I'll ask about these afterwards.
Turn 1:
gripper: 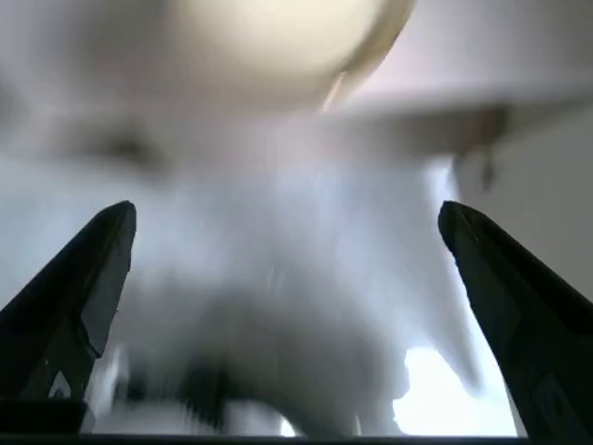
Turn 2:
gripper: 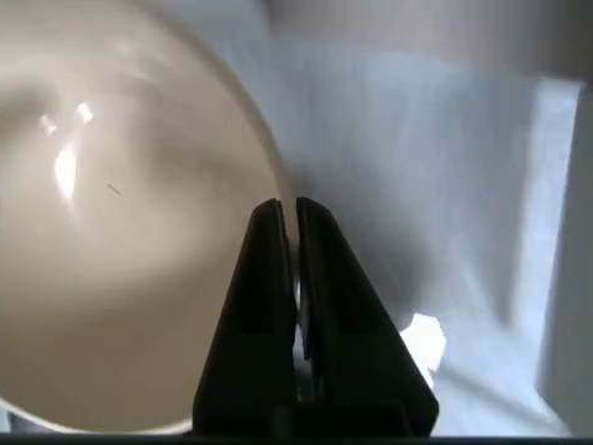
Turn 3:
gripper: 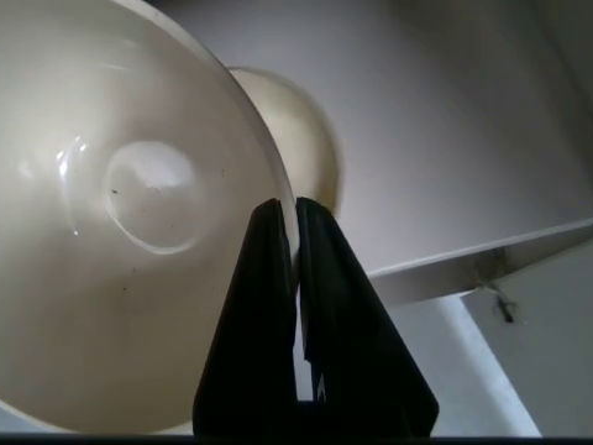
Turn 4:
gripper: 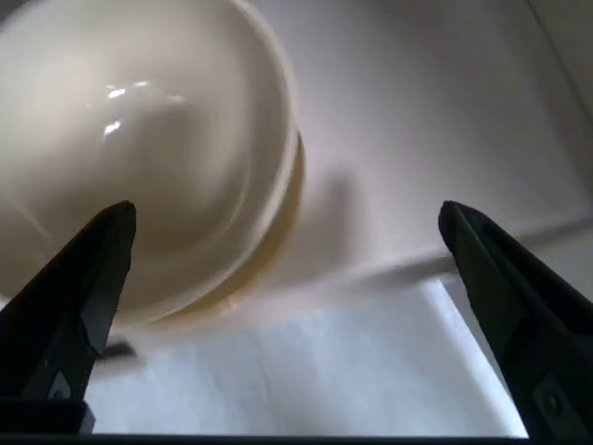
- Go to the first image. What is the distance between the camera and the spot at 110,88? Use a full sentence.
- The estimated depth of the spot at 110,88 from the camera is 10.9 inches.
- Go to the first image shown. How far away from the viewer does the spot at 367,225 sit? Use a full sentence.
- The range from the camera to the spot at 367,225 is 26.0 inches.
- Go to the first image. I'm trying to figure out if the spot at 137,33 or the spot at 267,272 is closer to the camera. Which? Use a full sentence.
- Out of the spot at 137,33 and the spot at 267,272, closest to the camera is the spot at 137,33.
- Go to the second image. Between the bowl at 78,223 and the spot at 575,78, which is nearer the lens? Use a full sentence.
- Of the two, the spot at 575,78 and the bowl at 78,223, the one nearest the camera is the bowl at 78,223.
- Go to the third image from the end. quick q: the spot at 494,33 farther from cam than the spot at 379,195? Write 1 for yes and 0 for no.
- 0
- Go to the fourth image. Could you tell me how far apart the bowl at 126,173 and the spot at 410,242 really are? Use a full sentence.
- The segment joining the bowl at 126,173 and the spot at 410,242 has a length of 5.4 inches.
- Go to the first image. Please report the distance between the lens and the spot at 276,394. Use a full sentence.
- The distance between the camera and the spot at 276,394 comes out to 26.7 inches.
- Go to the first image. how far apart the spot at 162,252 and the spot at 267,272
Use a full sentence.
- The real-world distance between the spot at 162,252 and the spot at 267,272 is approximately 7.4 inches.
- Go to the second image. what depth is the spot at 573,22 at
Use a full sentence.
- The spot at 573,22 sits 18.9 inches from the camera.
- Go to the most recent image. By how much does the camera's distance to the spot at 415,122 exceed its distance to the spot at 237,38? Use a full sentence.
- The distance from the camera to the spot at 415,122 exceeds that to the spot at 237,38 by 2.2 inches.
